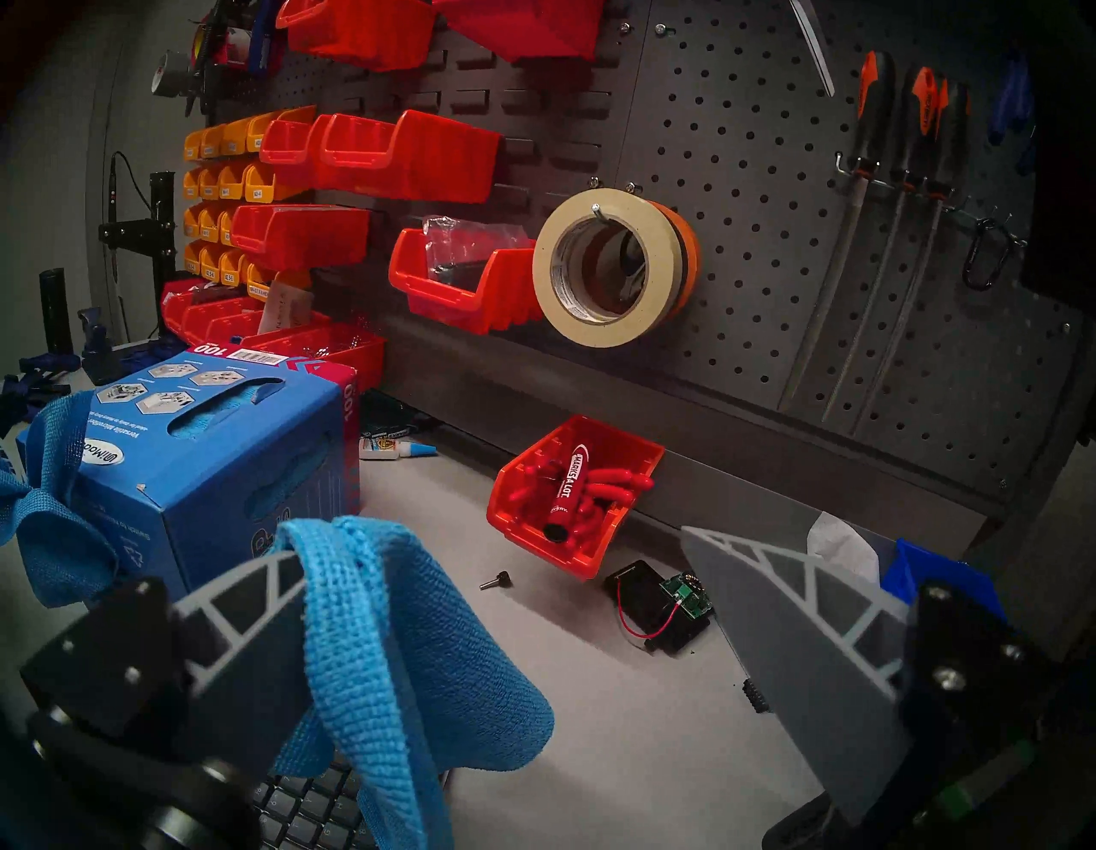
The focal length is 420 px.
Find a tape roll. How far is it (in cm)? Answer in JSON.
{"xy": [588, 296], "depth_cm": 36.9}
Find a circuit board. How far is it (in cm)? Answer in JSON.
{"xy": [686, 588], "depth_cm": 37.8}
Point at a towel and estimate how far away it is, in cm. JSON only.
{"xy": [378, 582], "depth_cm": 7.6}
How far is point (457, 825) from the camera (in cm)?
22.7
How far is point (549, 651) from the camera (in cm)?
36.5
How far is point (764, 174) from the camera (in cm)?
32.6
